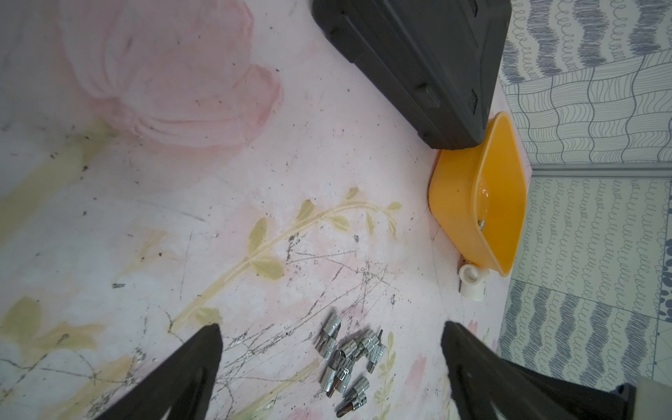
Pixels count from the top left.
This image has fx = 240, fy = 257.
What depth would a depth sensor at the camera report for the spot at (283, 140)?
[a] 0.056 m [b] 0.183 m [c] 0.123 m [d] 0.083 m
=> b
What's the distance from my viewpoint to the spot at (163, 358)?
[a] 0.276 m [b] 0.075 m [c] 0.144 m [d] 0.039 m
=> c
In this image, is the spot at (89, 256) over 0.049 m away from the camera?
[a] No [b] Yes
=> b
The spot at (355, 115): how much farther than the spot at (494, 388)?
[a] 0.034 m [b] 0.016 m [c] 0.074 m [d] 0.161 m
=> d
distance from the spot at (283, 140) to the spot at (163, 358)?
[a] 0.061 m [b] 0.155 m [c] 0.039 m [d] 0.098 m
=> b
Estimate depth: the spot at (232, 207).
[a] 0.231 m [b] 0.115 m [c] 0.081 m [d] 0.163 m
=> d
